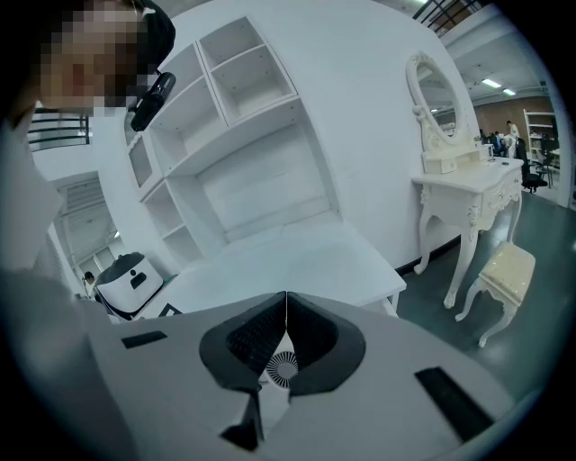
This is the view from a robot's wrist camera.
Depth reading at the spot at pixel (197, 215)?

That's 0.674 metres.

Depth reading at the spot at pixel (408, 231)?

That's 0.779 metres.

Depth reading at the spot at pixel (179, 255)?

That's 0.733 metres.

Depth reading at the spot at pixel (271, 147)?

That's 0.665 metres.

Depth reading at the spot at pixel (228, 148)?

That's 0.598 metres.

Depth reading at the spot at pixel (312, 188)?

That's 0.728 metres.

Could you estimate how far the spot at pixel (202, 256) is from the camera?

That's 0.859 metres.

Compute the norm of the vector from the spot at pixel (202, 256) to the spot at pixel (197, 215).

They're about 0.341 metres apart.

